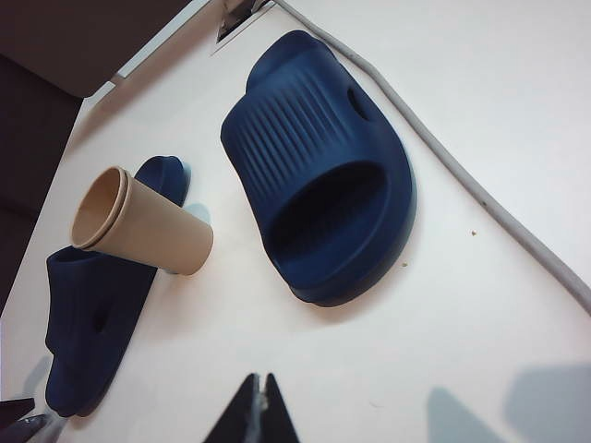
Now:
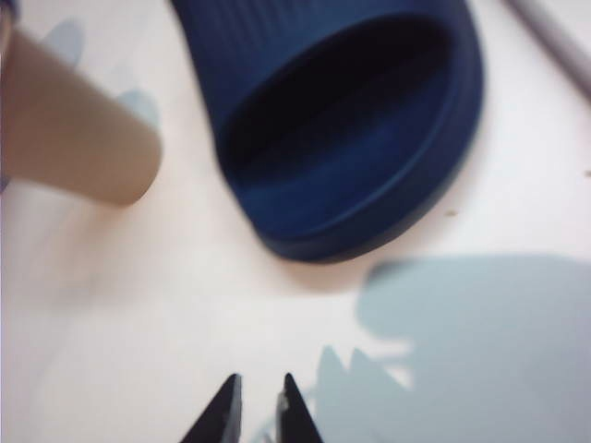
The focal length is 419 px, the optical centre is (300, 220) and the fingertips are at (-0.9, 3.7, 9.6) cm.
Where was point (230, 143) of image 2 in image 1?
[271, 238]
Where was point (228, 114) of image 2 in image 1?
[268, 222]
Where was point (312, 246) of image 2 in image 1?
[321, 291]
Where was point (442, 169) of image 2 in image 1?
[391, 238]
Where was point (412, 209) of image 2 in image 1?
[377, 262]
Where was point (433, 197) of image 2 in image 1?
[390, 255]
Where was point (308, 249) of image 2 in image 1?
[319, 293]
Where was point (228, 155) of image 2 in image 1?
[270, 245]
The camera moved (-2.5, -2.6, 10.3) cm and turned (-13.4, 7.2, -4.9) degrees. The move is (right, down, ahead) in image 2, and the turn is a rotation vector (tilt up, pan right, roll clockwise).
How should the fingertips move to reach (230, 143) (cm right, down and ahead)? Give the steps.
Same point in image 1: (271, 238)
Lens distortion: small, but the parallax is too slight for a reliable depth
Depth ≈ 16.2 cm
Right of the camera = (x - centre x) × depth / focal length = (230 - 300) × 16.2 / 419 = -2.7 cm
Down from the camera = (y - centre y) × depth / focal length = (143 - 220) × 16.2 / 419 = -3.0 cm
From the fingertips = (right, down, depth) - fingertips = (-2.7, -3.0, 16.2) - (-0.9, 3.7, 9.6) = (-1.8, -6.7, 6.6) cm
If I closed now, would that point be between the fingertips? no
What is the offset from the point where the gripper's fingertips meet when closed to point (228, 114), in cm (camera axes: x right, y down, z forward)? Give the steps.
Same point in image 1: (268, 222)
Lens distortion: small, but the parallax is too slight for a reliable depth
Depth ≈ 15.3 cm
Right of the camera = (x - centre x) × depth / focal length = (228 - 300) × 15.3 / 419 = -2.6 cm
Down from the camera = (y - centre y) × depth / focal length = (114 - 220) × 15.3 / 419 = -3.9 cm
From the fingertips = (right, down, depth) - fingertips = (-2.6, -3.9, 15.3) - (-0.9, 3.7, 9.6) = (-1.7, -7.6, 5.7) cm
If I closed now, would that point be between the fingertips? no
